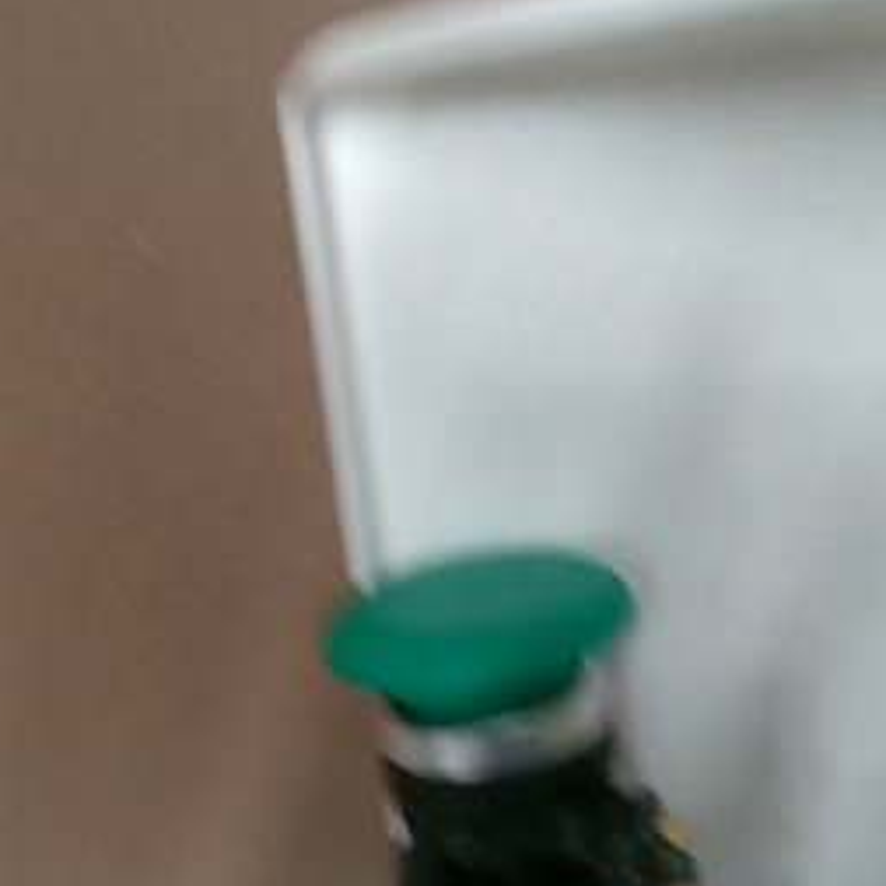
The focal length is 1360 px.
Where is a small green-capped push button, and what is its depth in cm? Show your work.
Location: (481, 635)
Edge pixels: (337, 671), (633, 597)
Size in pixels = √((633 − 337)² + (671 − 597)²) = 305 px
Real size ≈ 4.6 cm
Distance = focal length × real size ÷ size in pixels = 1360 × 4.6 ÷ 305 = 20.5 cm
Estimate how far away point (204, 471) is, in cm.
27.2
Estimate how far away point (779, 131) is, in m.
0.225
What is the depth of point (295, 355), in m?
0.263
